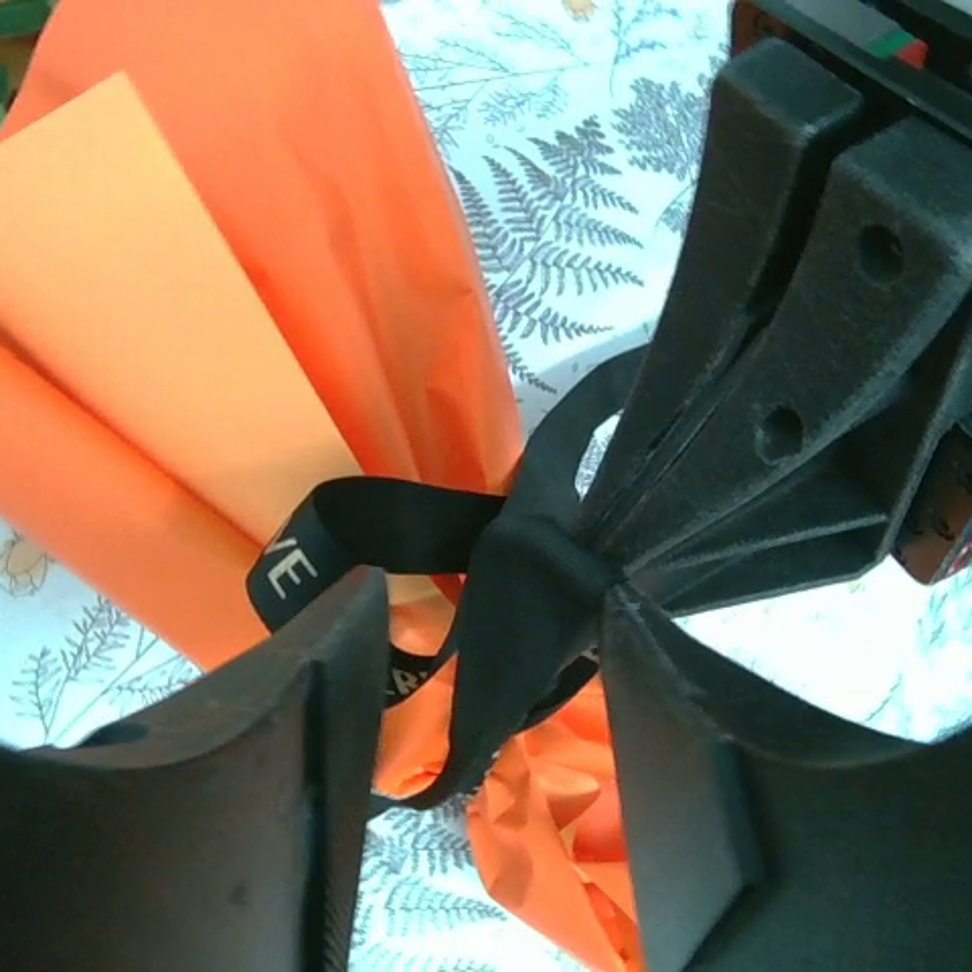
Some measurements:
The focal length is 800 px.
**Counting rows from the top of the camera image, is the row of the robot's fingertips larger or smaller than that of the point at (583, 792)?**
smaller

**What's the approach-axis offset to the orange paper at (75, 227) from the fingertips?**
roughly 2.9in

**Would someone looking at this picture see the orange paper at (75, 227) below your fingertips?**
no

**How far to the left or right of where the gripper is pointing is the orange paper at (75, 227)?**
3.7in left

